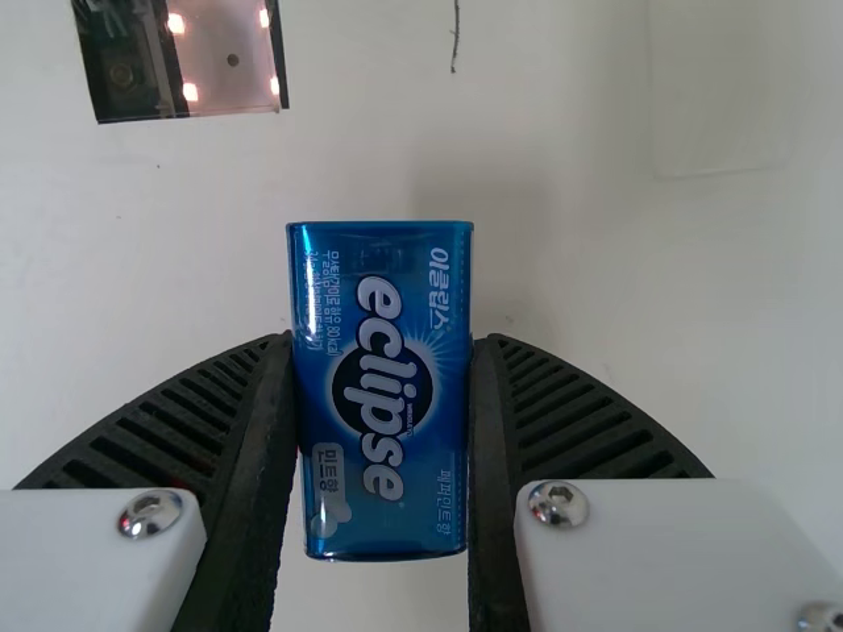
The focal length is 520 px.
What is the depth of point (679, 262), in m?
0.19
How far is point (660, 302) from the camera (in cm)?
19.1
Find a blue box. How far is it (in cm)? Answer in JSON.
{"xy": [378, 289], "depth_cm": 10.3}
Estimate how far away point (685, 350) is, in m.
0.20
